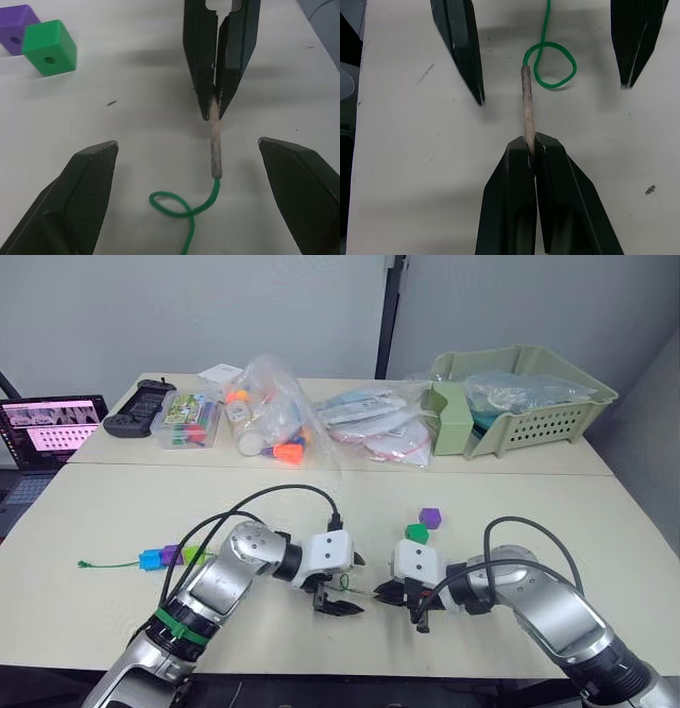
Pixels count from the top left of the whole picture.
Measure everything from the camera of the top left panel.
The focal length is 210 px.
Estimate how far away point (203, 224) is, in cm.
10.9
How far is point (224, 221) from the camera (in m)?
0.107
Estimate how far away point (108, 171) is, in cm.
8.5
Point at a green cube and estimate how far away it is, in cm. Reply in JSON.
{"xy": [50, 47], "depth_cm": 15.1}
